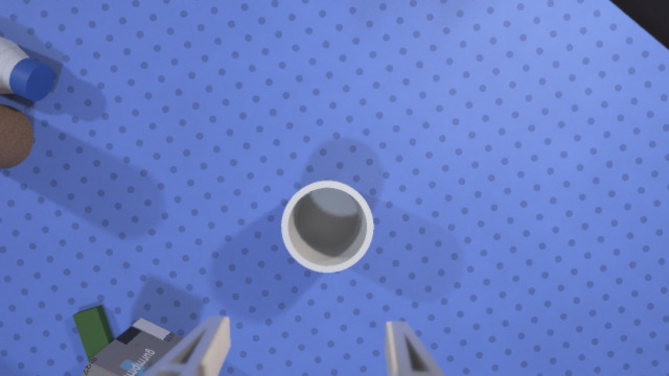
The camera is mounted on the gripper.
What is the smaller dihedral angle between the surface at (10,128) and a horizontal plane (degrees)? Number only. 89
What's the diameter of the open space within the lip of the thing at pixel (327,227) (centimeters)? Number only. 5.5
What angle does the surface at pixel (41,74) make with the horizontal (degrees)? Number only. 90
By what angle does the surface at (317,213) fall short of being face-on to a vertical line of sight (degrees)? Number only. 0
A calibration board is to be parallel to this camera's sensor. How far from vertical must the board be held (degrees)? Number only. 87
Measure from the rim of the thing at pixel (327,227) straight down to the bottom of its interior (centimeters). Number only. 5.9
